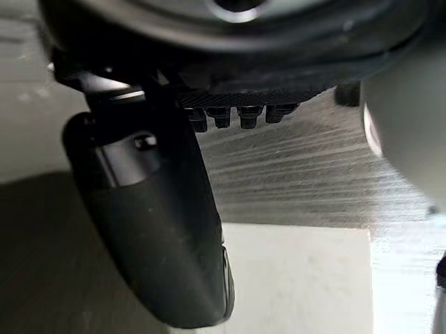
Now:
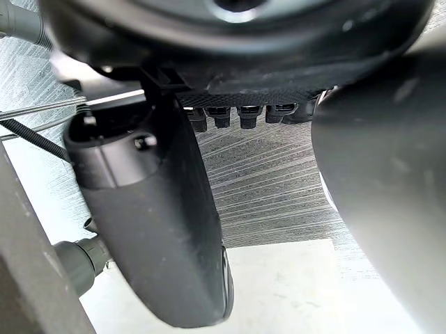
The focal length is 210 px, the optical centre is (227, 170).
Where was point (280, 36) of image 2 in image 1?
on the gripper
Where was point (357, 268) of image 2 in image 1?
[391, 261]
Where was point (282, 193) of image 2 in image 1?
[323, 179]
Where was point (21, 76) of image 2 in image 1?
hidden
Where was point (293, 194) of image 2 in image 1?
[335, 181]
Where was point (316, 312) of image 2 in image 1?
[349, 299]
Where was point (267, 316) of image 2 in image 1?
[298, 294]
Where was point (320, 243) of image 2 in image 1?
[357, 233]
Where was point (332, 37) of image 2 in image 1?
on the gripper
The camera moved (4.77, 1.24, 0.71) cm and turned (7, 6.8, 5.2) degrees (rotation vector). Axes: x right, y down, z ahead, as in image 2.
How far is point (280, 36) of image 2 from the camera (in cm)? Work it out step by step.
Match in image 1: it moves with the camera, so can't triangulate
Depth: about 4.4 cm
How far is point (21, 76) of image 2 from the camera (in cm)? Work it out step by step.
Match in image 1: hidden, so can't triangulate
Depth: about 89.6 cm
